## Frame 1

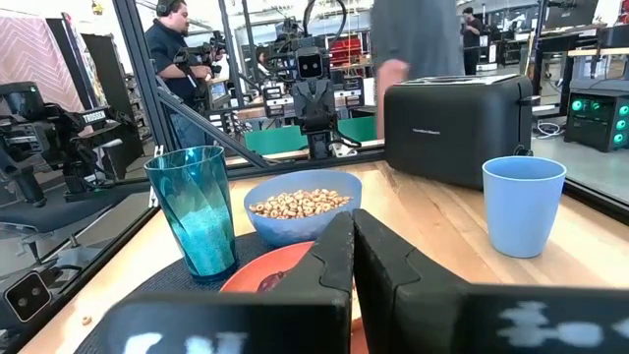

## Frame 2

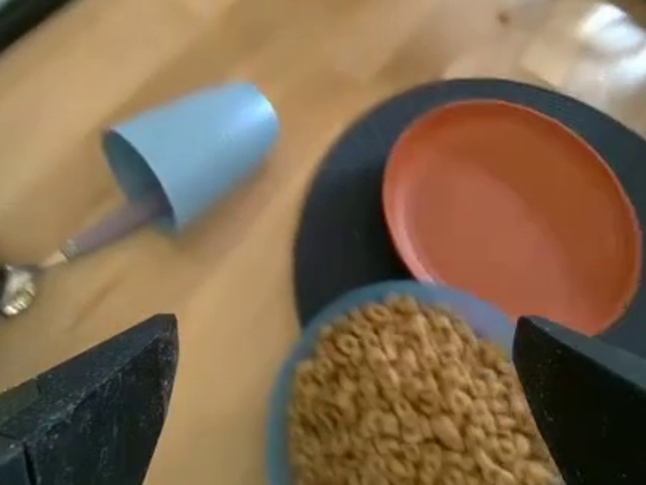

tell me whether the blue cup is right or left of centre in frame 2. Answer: left
